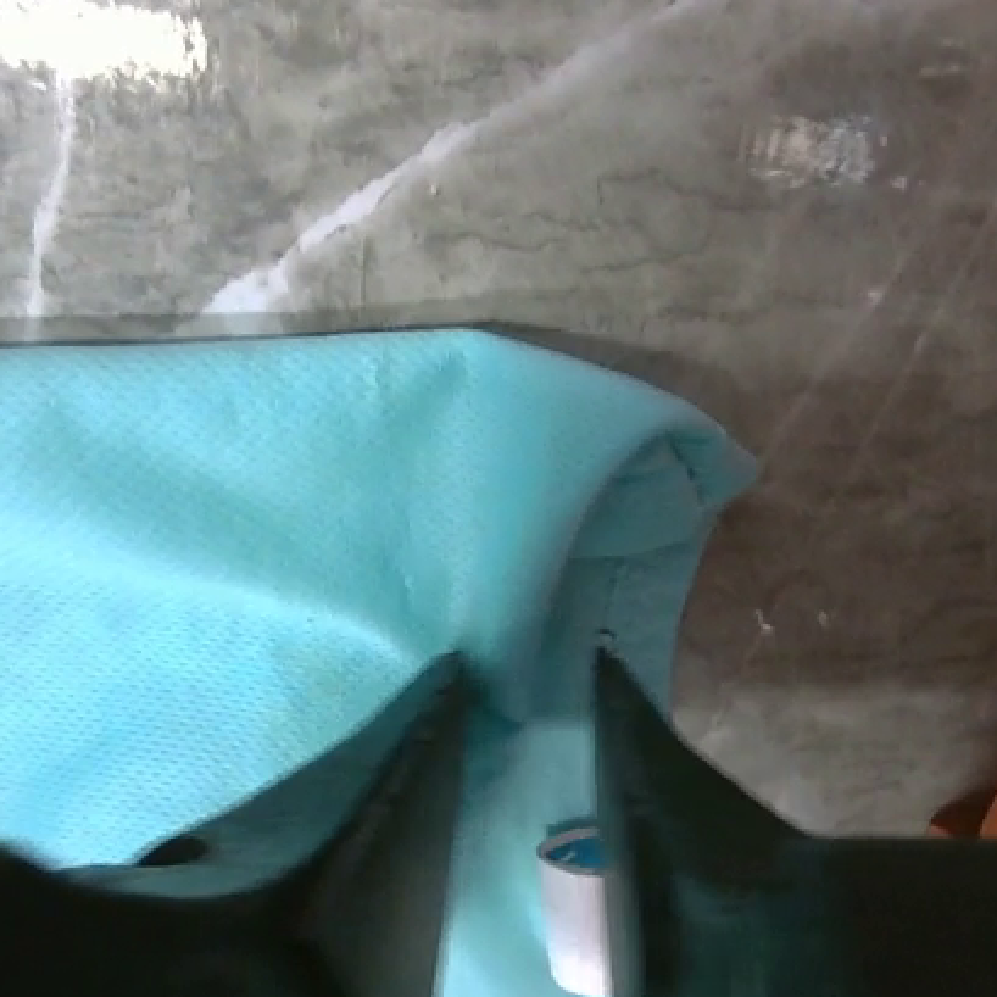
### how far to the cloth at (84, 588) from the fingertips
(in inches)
roughly 2.6 inches

